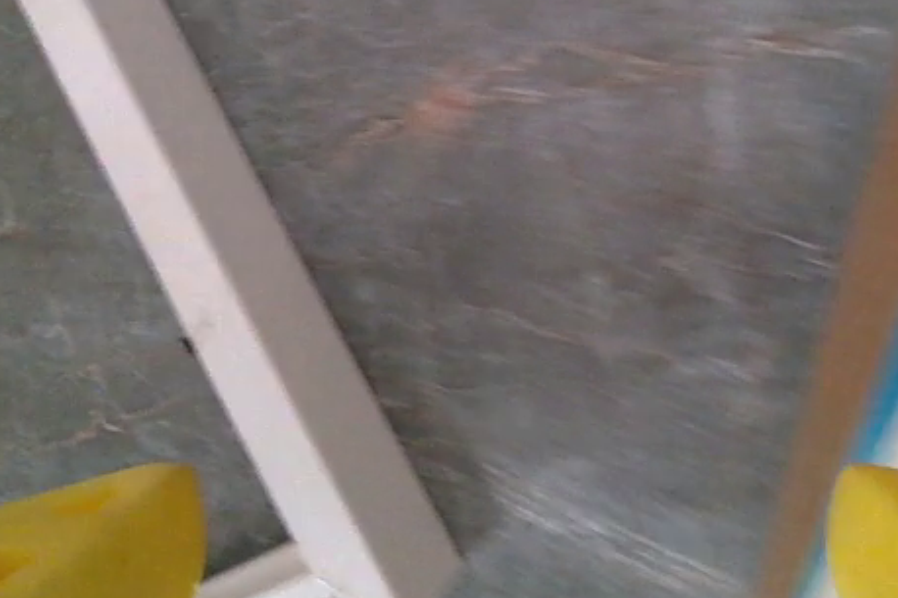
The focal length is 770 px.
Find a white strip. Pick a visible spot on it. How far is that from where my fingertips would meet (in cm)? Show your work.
Where the fingertips would meet: at (516, 501), depth ≈ 9.3 cm
White strip: at (351, 502), depth ≈ 16.5 cm
Forward = object depth − fingertip depth = 16.5 − 9.3 = 7.2 cm
Right of the fingertips ≈ -3.5 cm
Down from the fingertips ≈ 2.7 cm
Distance = √(forward² + right² + down²) = √(7.2² + (-3.5)² + 2.7²) = 8.4 cm
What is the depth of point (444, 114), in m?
0.168
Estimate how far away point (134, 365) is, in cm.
22.0
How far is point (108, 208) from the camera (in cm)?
21.6
